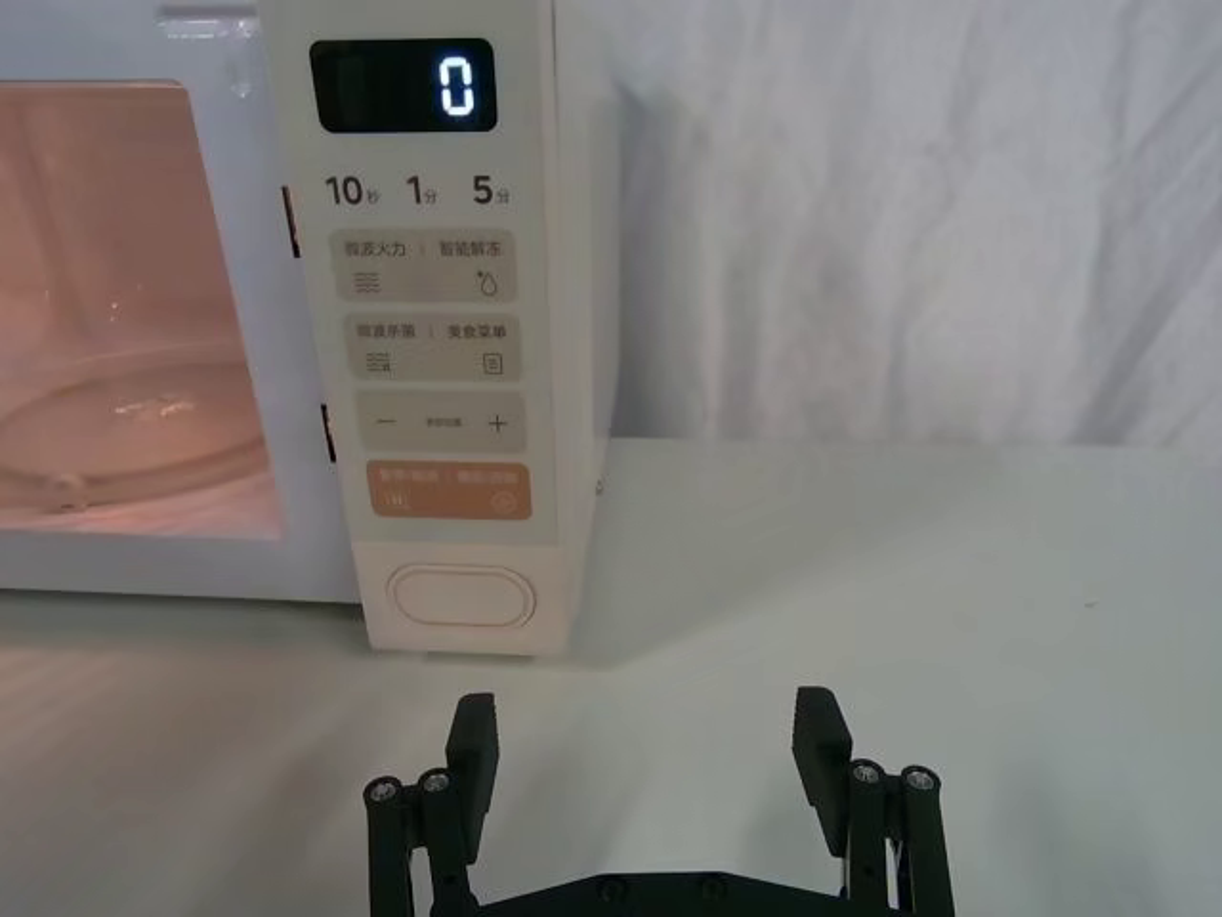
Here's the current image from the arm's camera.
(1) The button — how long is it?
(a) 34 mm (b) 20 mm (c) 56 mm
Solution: (c) 56 mm
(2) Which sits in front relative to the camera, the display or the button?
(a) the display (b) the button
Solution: (a) the display
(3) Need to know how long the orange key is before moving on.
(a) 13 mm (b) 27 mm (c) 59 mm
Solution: (c) 59 mm
